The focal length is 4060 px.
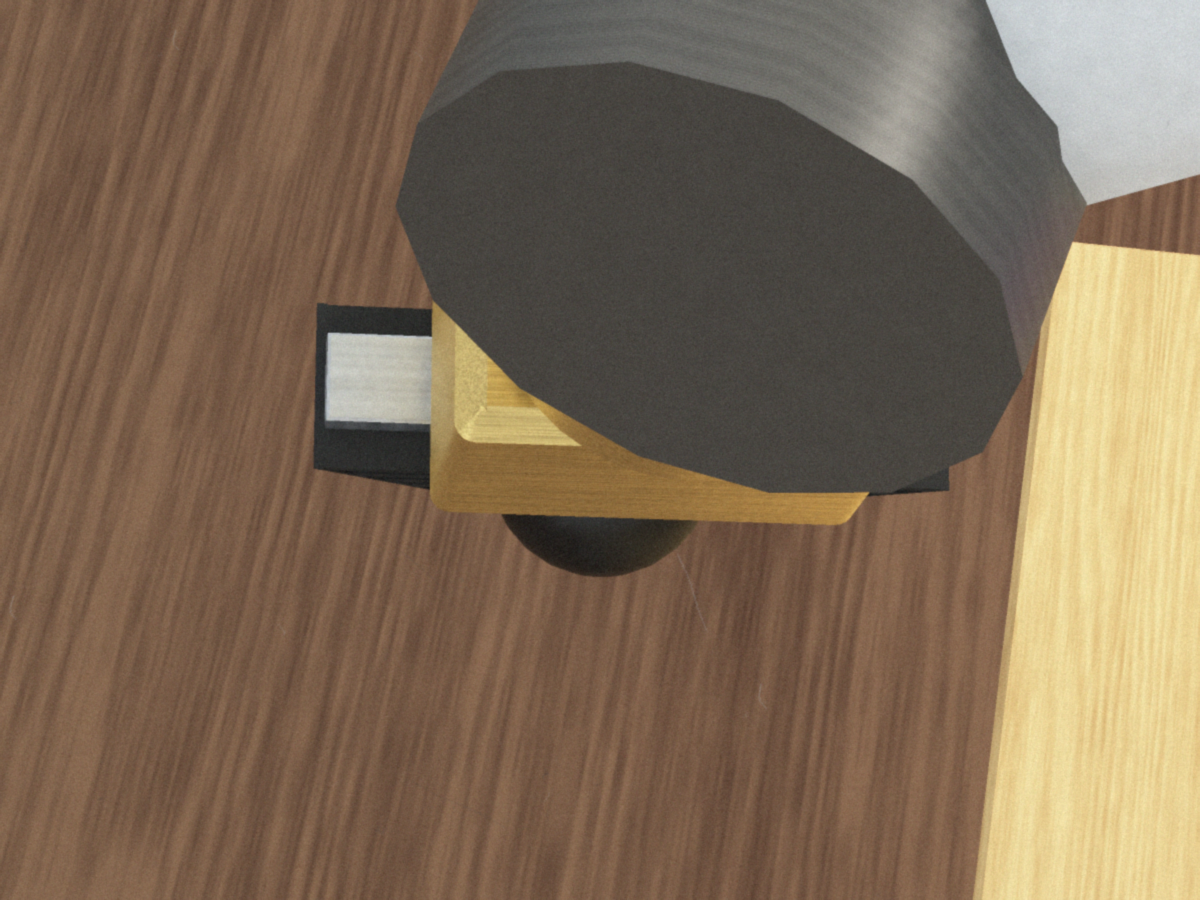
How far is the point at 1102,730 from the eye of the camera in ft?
2.928

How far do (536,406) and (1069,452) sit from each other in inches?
13.61

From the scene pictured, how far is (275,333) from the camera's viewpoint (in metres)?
1.877

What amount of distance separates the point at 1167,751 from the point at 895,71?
0.448 metres

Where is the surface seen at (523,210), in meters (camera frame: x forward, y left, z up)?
(0.489, 0.009, 0.029)

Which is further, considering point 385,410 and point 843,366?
point 385,410

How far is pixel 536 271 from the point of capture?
498mm

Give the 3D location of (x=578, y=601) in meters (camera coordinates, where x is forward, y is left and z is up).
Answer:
(1.786, 0.009, -0.067)

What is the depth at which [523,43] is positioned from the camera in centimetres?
47.1

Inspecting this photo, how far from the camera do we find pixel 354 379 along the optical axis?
2.174ft

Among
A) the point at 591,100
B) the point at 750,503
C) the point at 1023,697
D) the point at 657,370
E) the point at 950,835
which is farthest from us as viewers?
the point at 950,835

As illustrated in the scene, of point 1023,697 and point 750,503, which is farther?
point 1023,697

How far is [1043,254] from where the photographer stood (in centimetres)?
48.2

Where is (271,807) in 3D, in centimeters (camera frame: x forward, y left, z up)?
(173.1, 14.0, -15.3)

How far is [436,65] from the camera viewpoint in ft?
6.457

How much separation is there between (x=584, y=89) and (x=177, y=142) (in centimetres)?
149.6

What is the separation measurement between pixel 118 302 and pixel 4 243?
0.067 m

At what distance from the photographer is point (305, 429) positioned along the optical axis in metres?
1.845

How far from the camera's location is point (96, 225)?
6.290ft

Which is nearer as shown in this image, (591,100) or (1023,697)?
(591,100)

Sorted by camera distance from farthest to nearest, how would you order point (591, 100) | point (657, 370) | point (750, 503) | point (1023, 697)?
point (1023, 697)
point (750, 503)
point (657, 370)
point (591, 100)

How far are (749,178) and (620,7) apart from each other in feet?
0.081

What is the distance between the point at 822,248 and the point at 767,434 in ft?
0.135
